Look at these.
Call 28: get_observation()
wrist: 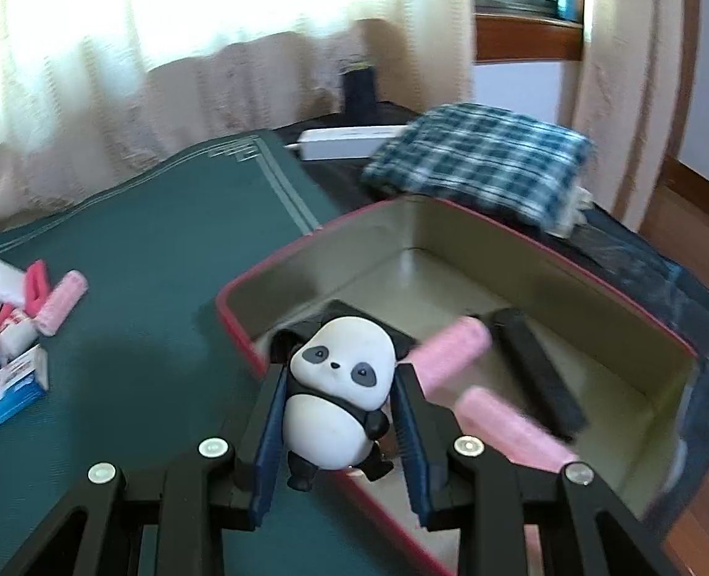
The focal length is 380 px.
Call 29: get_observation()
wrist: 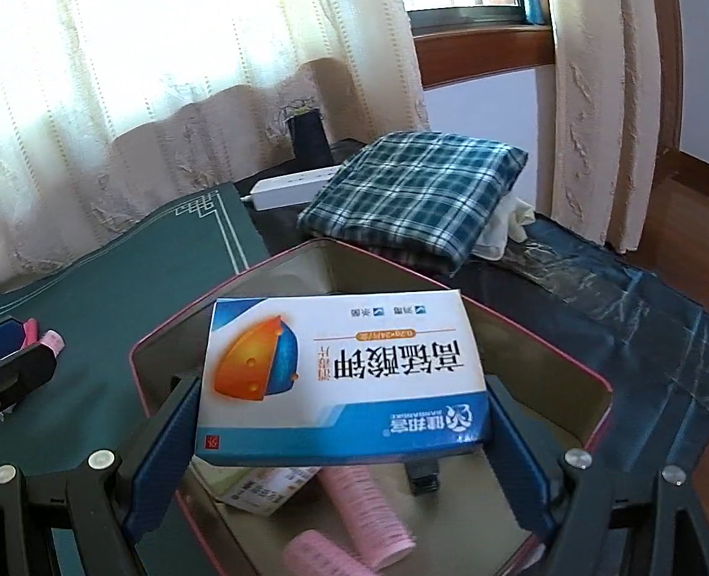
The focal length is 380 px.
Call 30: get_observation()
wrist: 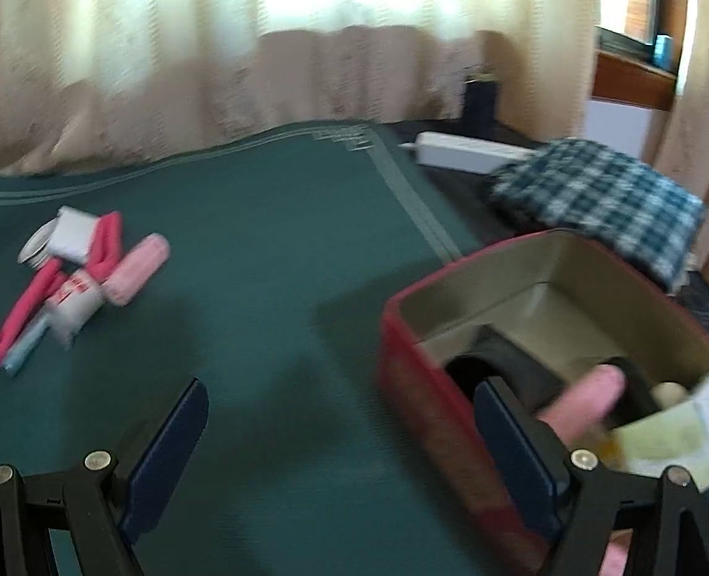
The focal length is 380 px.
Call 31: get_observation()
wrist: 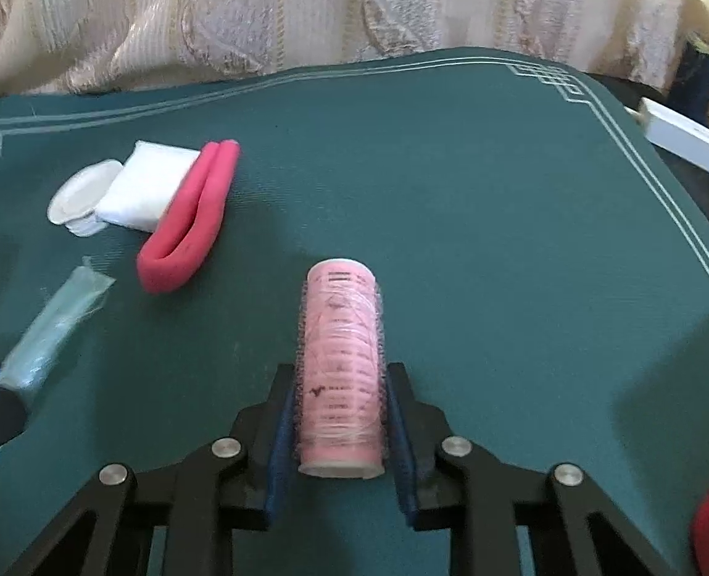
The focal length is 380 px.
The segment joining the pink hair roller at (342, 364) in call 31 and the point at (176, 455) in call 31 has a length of 8.2 cm.
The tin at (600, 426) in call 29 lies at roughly 13.0 cm from the camera.
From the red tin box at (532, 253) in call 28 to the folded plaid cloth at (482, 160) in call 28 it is 12.6 cm.
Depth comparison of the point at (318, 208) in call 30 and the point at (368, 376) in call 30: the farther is the point at (318, 208) in call 30.
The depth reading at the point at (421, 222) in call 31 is 19.0 cm.
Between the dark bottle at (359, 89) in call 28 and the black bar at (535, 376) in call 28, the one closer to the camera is the black bar.
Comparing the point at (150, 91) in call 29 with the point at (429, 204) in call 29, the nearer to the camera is the point at (429, 204) in call 29.
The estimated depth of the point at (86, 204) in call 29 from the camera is 48.5 cm.
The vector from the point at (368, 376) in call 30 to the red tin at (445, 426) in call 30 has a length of 7.8 cm.
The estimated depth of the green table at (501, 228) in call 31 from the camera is 18.4 cm.
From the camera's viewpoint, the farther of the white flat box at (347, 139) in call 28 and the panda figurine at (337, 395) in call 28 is the white flat box.
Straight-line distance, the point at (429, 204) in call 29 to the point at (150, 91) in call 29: 47.3 cm.
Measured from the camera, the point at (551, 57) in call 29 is 80.1 cm away.
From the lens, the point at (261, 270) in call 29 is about 28.1 cm away.
